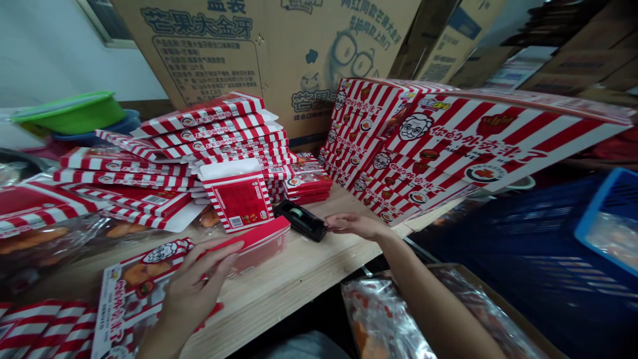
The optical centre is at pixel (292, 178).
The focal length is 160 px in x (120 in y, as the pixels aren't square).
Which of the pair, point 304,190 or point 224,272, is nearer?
point 224,272

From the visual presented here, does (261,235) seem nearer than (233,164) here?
Yes

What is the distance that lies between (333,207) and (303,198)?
10.1 centimetres

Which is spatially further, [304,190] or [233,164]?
[304,190]

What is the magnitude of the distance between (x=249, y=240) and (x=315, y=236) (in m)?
0.225

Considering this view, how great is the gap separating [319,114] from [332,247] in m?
0.541

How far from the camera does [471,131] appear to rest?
224mm

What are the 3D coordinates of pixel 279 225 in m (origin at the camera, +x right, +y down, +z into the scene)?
(-0.020, 0.096, 0.241)

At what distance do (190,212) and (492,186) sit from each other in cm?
60.0

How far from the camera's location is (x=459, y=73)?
207.8cm

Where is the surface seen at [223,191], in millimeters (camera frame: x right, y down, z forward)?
(-154, 38, 353)

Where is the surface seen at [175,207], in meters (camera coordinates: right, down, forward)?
(-0.271, 0.090, 0.363)

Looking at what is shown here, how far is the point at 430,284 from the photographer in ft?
0.791

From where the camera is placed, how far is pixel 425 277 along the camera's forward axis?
0.245 m

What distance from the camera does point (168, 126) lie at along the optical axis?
24.4 cm

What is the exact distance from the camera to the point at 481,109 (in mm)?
210

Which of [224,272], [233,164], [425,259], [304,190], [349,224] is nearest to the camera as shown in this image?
[224,272]

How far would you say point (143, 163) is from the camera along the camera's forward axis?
1.109 ft

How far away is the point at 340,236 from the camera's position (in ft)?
1.364

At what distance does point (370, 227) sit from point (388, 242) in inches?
1.54

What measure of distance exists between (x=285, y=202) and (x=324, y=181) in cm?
13.0

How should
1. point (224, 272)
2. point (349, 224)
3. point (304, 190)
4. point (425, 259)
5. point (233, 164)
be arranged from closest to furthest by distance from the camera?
point (224, 272) < point (349, 224) < point (233, 164) < point (304, 190) < point (425, 259)

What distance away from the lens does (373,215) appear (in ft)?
1.612
